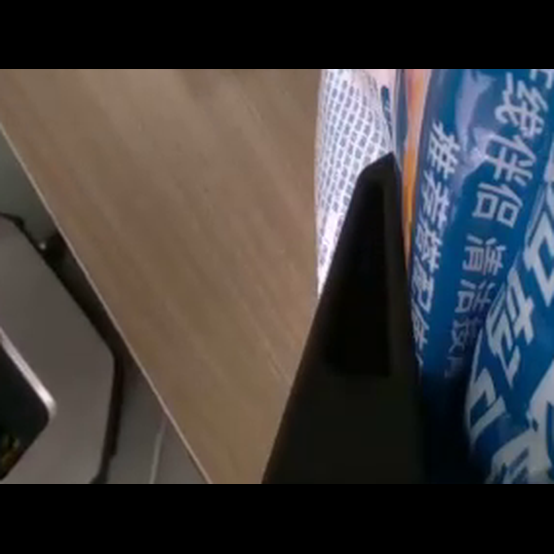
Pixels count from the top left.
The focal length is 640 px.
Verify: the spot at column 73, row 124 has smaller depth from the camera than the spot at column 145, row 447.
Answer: yes
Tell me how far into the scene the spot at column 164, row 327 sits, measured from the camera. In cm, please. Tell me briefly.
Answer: 37.7 centimeters or so.
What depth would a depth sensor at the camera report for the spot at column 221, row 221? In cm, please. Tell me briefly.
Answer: Somewhere near 38.9 centimeters.
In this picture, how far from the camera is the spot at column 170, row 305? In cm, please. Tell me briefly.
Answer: About 37.9 centimeters from the camera.
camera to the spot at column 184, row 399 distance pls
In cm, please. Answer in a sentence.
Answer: I'd estimate 37.2 centimeters.
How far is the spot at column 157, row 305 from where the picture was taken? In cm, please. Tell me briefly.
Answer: 37.8 centimeters from the camera.
